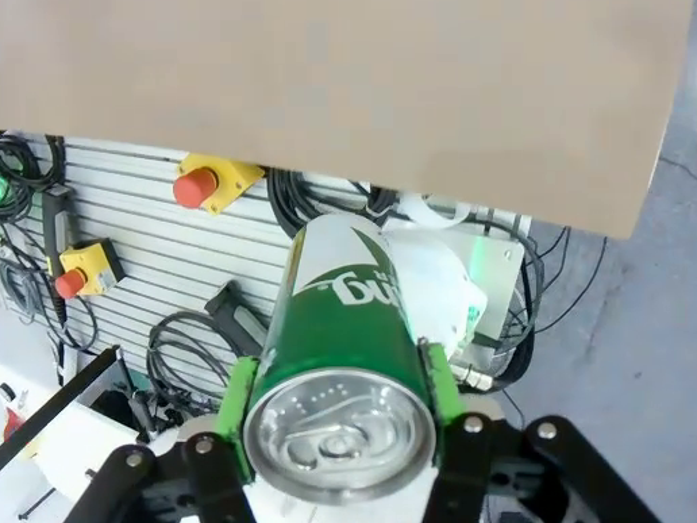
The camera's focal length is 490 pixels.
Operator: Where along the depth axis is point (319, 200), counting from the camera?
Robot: Roughly 53.4cm.
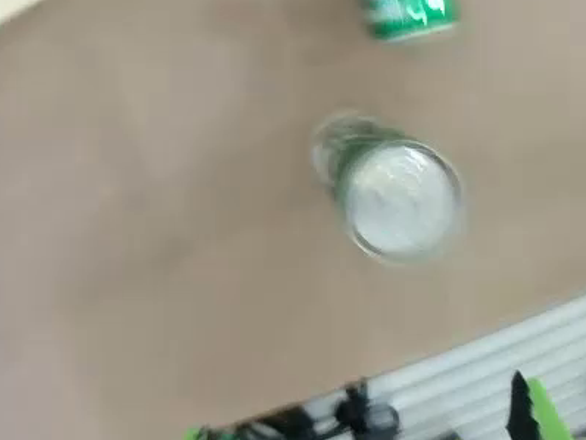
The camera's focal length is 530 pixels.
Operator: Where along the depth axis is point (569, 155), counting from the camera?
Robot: Roughly 35.2cm.
